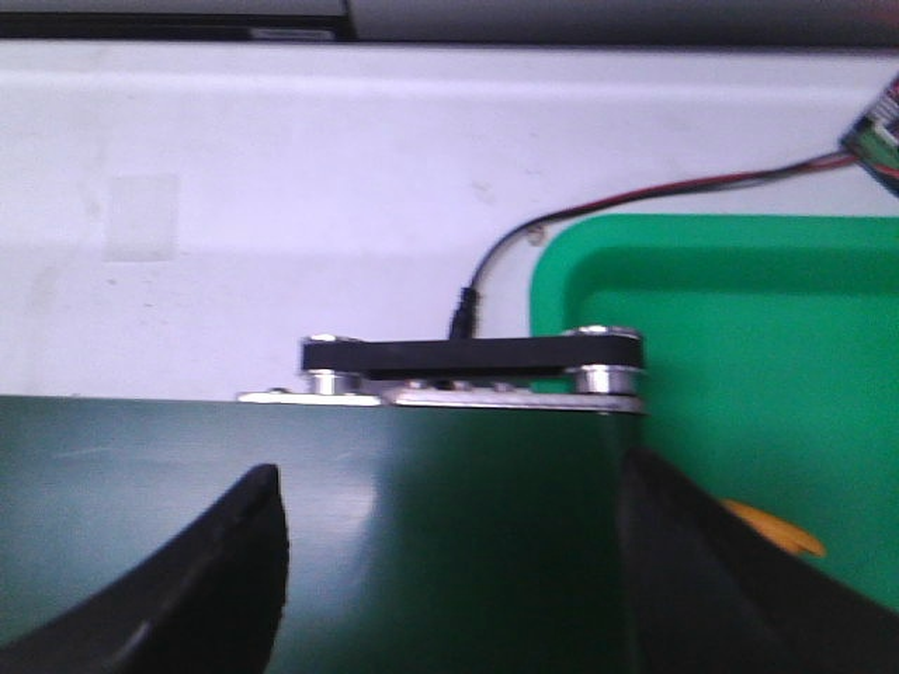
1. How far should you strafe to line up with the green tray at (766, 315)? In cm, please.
right 12.9
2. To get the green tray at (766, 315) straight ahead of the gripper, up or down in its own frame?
down
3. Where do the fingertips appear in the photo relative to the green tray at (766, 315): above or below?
below
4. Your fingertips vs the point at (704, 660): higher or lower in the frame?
higher
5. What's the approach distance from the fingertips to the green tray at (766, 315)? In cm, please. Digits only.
17.5
